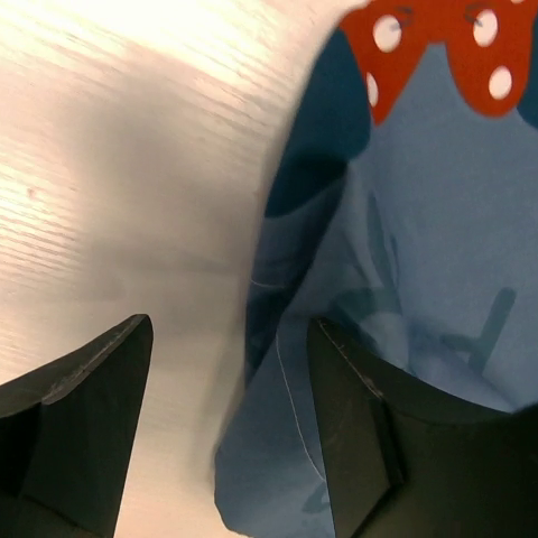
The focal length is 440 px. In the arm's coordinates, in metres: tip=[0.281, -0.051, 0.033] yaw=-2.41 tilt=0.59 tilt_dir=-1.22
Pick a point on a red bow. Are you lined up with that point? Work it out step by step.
Red bow: at (485, 34)
Where the gripper would land: (221, 307)
Gap right in the picture ≈ 0.091 m
Gap up in the picture ≈ 0.094 m
Picture right, in the arm's axes = (cos(yaw), sin(yaw)) = (cos(-2.41), sin(-2.41)) = (-0.744, -0.668)
Picture up, in the arm's axes = (-sin(yaw), cos(yaw)) = (0.668, -0.744)
Move = gap right × picture right + gap up × picture up = 0.091 × (-0.744, -0.668) + 0.094 × (0.668, -0.744) = (-0.005, -0.131) m
New position = tip + move = (0.281, -0.051) + (-0.005, -0.131) = (0.276, -0.182) m
Length of the move = √((-0.005)² + (-0.131)²) = 0.131 m
Lined up (within 0.02 m)? 0.131 ≥ 0.02, so no
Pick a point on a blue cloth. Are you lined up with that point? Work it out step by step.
Blue cloth: at (445, 230)
Where the gripper would land: (221, 307)
Gap right in the picture ≈ 0.089 m
Gap up in the picture ≈ 0.025 m
Picture right, in the arm's axes = (cos(yaw), sin(yaw)) = (cos(-2.41), sin(-2.41)) = (-0.744, -0.668)
Picture up, in the arm's axes = (-sin(yaw), cos(yaw)) = (0.668, -0.744)
Move = gap right × picture right + gap up × picture up = 0.089 × (-0.744, -0.668) + 0.025 × (0.668, -0.744) = (-0.050, -0.078) m
New position = tip + move = (0.281, -0.051) + (-0.050, -0.078) = (0.231, -0.129) m
Length of the move = √((-0.050)² + (-0.078)²) = 0.093 m
Lined up (within 0.02 m)? 0.093 ≥ 0.02, so no
